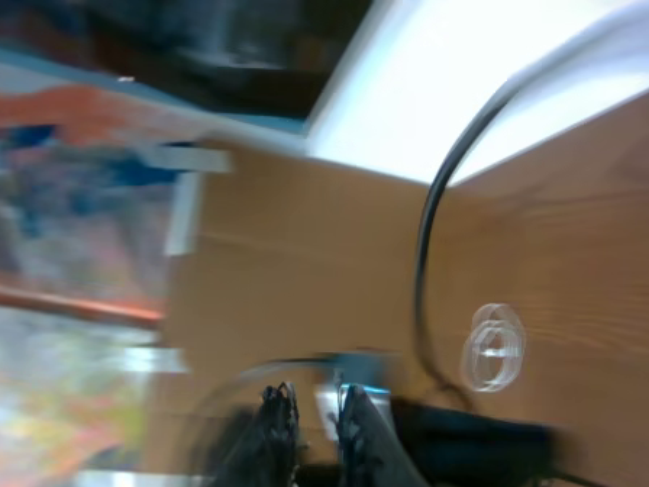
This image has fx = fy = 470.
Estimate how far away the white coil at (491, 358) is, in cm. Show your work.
Physical size ≈ 16.1 cm
Opposite edges: (485, 391), (502, 304)
Apparent size = √((502 - 485)² + (391 - 304)²) = 89 px
Depth = focal length · physical size / apparent size = 470 · 16.1 / 89 = 85.0 cm
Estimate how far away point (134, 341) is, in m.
1.00
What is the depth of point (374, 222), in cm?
112.5
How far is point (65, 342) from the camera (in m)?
0.97
